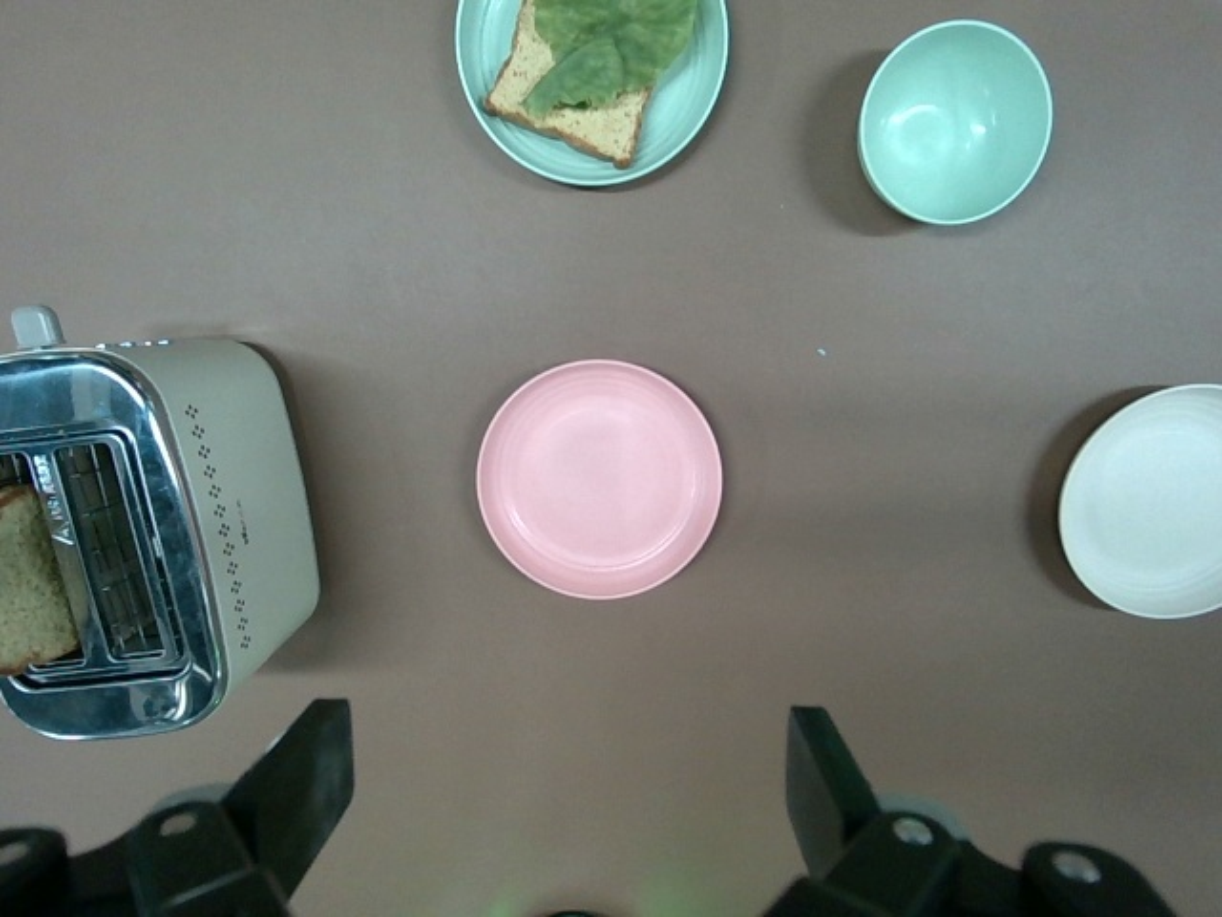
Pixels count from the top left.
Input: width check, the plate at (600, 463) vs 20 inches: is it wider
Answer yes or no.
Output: no
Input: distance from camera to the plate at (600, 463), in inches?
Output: The plate at (600, 463) sits about 24.4 inches away.
